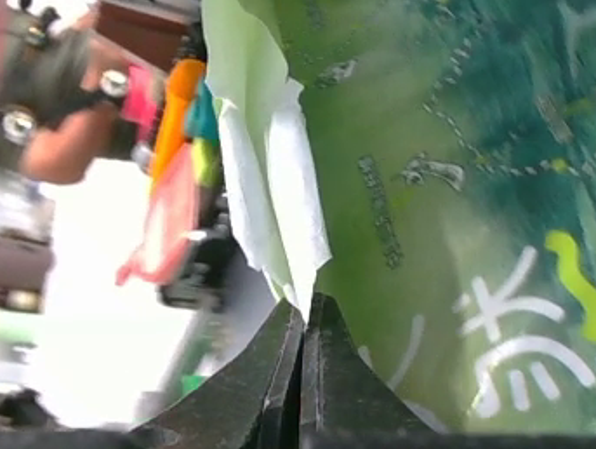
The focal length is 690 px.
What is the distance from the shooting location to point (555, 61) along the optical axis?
0.180 m

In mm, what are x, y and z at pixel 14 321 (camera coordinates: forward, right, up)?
(2166, -876, -299)

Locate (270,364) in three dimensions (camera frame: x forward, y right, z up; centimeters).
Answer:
(10.0, -0.4, -2.0)

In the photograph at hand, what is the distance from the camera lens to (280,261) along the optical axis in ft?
0.443

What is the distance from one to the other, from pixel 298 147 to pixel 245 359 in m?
0.049

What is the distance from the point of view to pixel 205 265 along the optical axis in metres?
0.781

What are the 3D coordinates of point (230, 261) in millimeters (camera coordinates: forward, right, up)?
(789, -77, -43)

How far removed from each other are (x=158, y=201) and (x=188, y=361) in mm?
207

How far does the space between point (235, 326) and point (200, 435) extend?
69.5cm

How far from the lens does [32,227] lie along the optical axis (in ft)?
7.779

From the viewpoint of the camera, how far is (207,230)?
72.2cm

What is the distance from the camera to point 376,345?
0.159 meters

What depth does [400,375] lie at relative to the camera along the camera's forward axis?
0.156 m

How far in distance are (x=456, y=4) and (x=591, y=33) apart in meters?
0.038

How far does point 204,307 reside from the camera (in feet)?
2.692

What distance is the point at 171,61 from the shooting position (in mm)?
839
